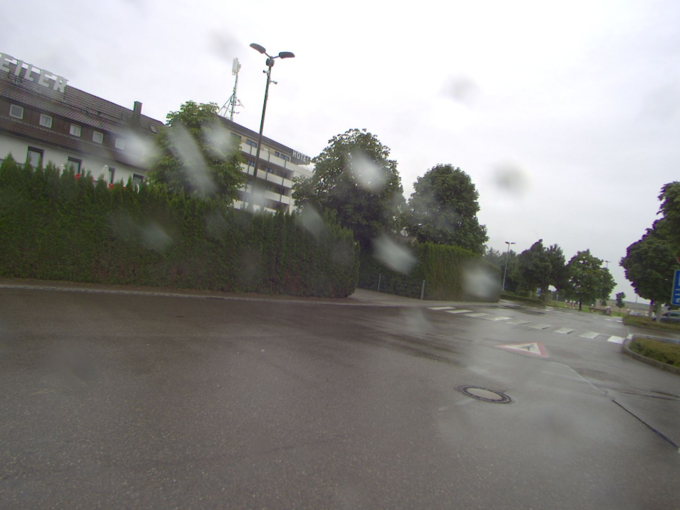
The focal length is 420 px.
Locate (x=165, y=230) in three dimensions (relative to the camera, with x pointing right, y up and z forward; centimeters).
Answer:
(-528, 72, 1254)

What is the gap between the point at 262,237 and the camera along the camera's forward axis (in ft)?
47.5

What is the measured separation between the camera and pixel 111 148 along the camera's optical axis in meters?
34.1

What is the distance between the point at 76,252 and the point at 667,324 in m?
32.4

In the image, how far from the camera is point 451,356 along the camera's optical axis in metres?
8.19

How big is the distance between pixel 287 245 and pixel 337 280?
2.63 metres

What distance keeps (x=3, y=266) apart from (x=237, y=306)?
641 cm

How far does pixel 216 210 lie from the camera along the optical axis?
44.4 ft

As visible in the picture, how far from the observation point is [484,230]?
37.4 metres

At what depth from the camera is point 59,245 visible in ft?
35.9

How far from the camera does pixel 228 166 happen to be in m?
15.0

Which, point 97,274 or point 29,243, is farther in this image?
point 97,274

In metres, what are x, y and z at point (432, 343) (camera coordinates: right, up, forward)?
(2.06, -1.91, 9.45)

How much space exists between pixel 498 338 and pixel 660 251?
2221cm

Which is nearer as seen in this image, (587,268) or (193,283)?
(193,283)

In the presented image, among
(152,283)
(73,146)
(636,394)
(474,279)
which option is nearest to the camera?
(636,394)

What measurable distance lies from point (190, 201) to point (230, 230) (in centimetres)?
280

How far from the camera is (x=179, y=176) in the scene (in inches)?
599

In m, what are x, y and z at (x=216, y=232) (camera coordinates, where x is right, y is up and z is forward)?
(-3.99, 0.71, 13.47)

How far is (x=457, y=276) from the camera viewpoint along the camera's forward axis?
25.5 m

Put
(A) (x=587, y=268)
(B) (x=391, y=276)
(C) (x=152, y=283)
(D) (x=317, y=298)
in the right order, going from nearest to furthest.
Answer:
(C) (x=152, y=283) → (D) (x=317, y=298) → (B) (x=391, y=276) → (A) (x=587, y=268)

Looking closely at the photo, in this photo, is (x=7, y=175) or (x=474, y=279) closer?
(x=7, y=175)

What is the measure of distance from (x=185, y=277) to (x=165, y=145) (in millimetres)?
5139
